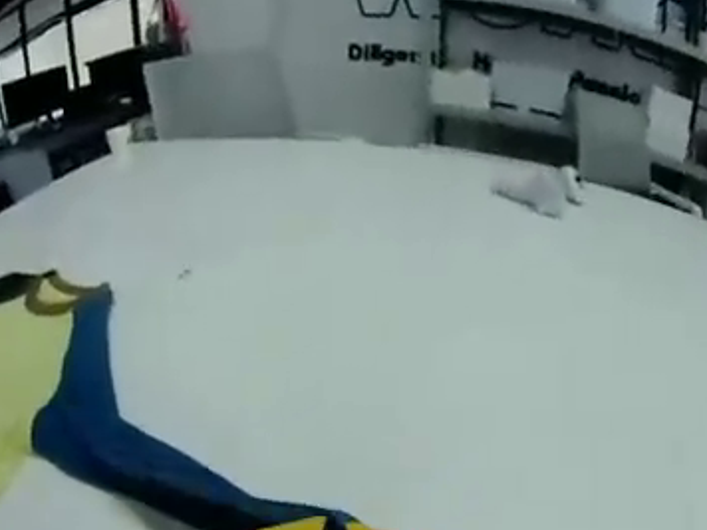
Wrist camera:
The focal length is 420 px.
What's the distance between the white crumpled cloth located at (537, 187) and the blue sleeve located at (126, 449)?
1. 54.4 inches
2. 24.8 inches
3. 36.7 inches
2
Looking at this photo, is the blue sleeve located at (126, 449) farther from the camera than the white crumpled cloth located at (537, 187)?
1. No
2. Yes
1
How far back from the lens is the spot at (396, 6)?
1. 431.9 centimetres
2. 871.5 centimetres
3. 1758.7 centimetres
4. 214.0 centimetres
4
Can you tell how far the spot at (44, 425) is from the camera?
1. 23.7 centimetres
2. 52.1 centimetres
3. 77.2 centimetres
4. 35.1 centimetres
1
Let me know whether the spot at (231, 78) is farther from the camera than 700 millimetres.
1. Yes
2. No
1
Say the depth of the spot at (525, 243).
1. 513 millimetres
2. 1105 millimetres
1
